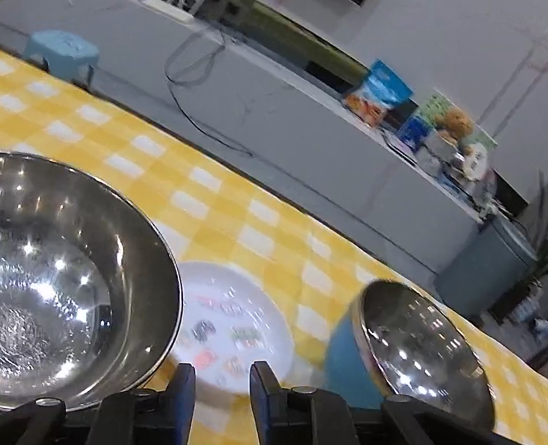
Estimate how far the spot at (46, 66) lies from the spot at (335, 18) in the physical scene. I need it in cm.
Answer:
Just about 103.7 cm.
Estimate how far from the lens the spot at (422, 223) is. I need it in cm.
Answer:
158.3 cm, roughly.
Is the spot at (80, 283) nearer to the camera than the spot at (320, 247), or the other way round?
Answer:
The spot at (80, 283), it seems.
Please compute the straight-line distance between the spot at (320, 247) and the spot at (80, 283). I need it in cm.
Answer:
26.7 cm or so.
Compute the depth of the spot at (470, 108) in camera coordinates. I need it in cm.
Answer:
It's about 159.4 cm away.
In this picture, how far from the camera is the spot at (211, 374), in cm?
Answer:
21.6 cm from the camera.
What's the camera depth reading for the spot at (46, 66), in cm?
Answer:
Maybe 106.2 cm.
